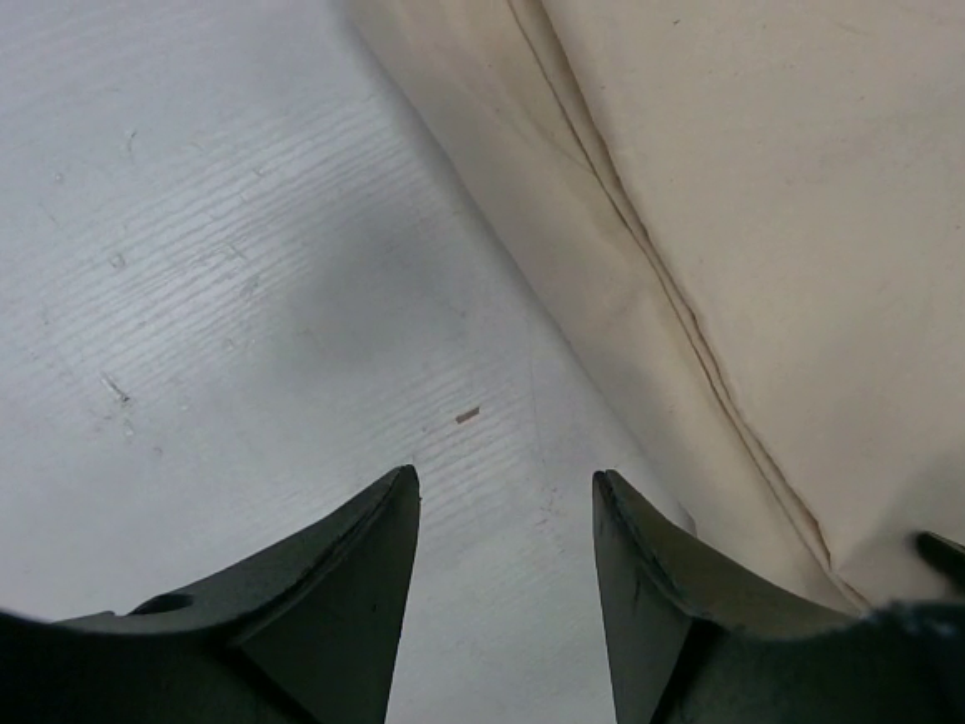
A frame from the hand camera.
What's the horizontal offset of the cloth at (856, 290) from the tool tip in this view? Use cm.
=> Something like 12 cm to the right.
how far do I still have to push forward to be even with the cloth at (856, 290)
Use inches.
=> Estimated 4 in.
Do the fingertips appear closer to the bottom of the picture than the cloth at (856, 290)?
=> Yes.
